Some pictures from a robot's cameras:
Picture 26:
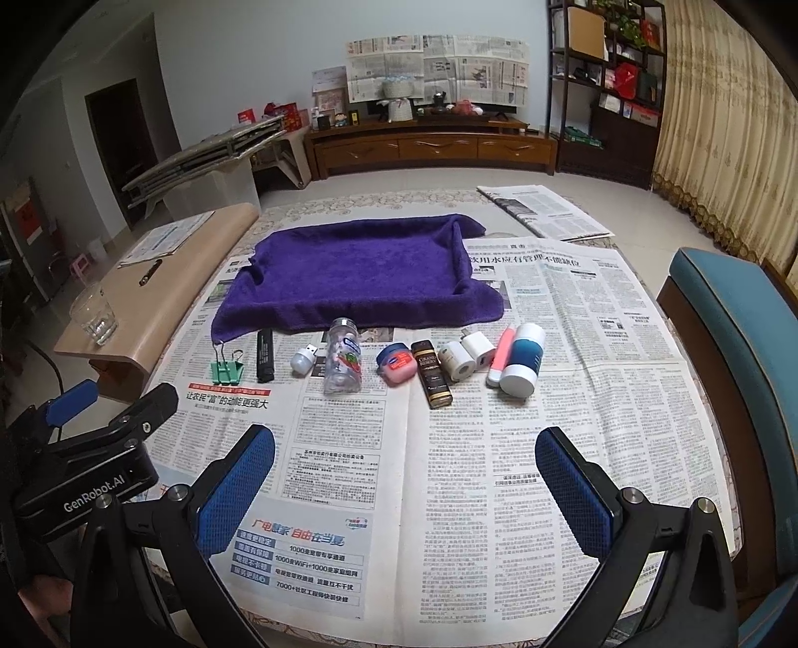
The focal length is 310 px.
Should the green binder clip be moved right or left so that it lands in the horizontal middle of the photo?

right

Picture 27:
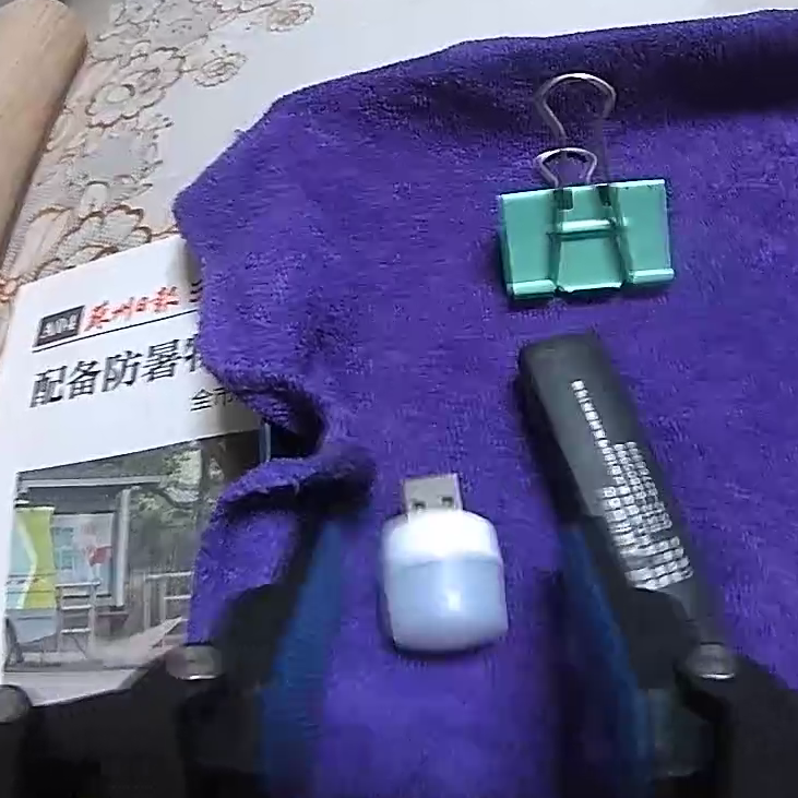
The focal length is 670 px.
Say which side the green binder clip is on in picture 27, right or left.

right

